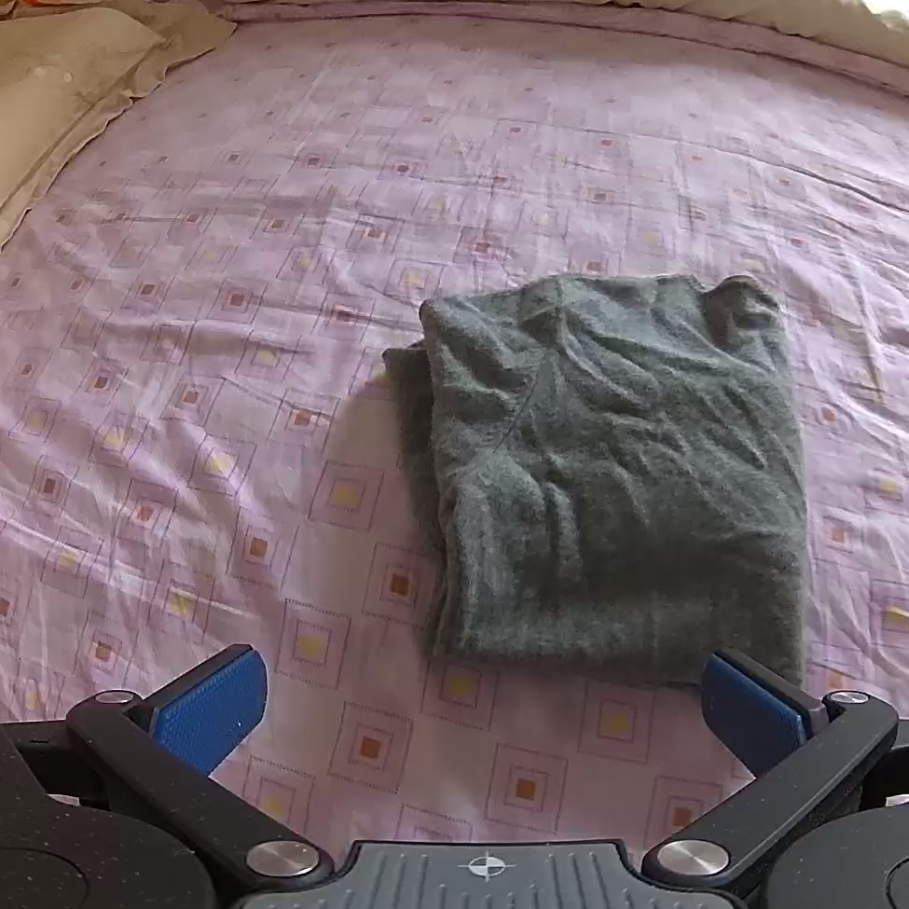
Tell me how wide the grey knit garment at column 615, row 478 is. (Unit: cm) 21.1 centimetres
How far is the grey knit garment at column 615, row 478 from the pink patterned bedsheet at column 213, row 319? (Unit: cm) 29.8 centimetres
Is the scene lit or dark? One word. Lit
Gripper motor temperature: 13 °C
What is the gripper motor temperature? The gripper motor temperature is 13 °C.
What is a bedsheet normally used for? It is used to cover a mattress for sleeping on.
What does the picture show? A folded grey garment lies on a pink sheet with a square pattern, with an open gripper with blue pads in front of it.
